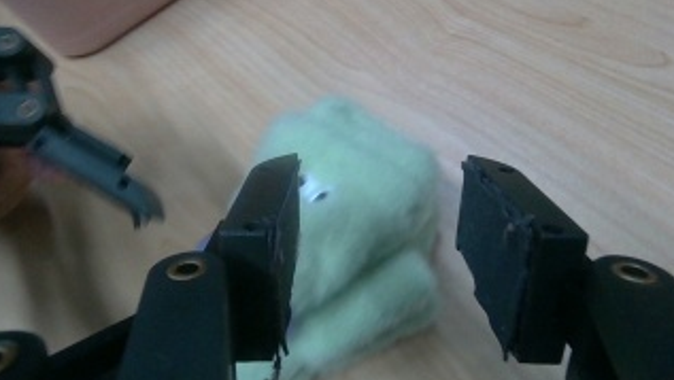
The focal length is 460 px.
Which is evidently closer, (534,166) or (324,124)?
(324,124)

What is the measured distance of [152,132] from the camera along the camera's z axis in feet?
0.83

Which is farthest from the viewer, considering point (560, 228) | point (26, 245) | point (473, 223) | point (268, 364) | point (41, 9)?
point (41, 9)

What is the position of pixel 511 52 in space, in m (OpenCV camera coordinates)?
(0.087, -0.069, 0.227)

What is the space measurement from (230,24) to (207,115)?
0.238 feet

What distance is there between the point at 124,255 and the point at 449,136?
0.526ft

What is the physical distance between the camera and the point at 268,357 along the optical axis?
0.08 meters

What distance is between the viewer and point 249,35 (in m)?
0.28

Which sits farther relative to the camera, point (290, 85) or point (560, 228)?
point (290, 85)

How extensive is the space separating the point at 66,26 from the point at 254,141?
150 millimetres

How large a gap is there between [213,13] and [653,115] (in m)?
0.25

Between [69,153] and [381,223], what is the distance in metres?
0.10

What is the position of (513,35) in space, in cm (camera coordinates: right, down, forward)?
(9.0, -7.9, 23.3)

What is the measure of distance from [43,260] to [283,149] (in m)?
0.15

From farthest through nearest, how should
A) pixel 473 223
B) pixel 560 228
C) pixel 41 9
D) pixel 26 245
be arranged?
1. pixel 41 9
2. pixel 26 245
3. pixel 473 223
4. pixel 560 228

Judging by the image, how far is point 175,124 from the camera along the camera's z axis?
9.90 inches

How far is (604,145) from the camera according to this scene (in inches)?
7.56

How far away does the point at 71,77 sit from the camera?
0.29m

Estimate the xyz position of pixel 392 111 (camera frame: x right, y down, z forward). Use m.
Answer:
(0.027, -0.038, 0.224)

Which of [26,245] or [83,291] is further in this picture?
[26,245]

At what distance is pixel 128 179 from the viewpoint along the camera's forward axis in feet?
0.44

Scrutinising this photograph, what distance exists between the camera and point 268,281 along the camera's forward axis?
76 mm

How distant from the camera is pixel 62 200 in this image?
0.24 meters
